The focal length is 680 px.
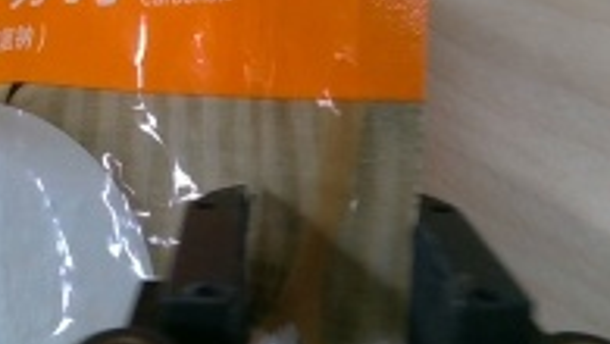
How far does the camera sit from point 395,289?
0.262 feet

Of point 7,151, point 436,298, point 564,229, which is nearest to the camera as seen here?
point 436,298

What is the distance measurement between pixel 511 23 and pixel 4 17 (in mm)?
97

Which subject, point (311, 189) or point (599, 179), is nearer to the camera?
point (311, 189)

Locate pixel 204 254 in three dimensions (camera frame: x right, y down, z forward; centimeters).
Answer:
(-1.2, 1.0, 7.9)

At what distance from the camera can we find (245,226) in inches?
3.24

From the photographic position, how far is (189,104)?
0.300 ft

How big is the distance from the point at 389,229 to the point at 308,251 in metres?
0.01

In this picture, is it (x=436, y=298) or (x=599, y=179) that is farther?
(x=599, y=179)

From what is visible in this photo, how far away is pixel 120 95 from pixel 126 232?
0.02 m

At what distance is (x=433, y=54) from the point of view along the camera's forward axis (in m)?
0.14

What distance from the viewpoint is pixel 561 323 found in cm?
12.4

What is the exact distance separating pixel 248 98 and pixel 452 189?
62 mm

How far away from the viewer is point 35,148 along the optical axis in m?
0.10

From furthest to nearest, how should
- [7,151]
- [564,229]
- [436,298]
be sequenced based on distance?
[564,229] → [7,151] → [436,298]

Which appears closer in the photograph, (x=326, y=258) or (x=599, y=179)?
(x=326, y=258)

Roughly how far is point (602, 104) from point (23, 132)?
10.4 cm

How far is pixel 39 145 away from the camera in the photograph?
0.317ft

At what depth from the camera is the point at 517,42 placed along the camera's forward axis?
0.461 feet

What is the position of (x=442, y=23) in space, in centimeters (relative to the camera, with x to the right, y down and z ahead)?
(2.8, -3.1, 14.5)

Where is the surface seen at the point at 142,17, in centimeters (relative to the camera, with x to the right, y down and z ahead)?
(-2.3, -2.2, 9.5)

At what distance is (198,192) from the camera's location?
9.1 cm

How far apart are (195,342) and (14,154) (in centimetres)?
4.6
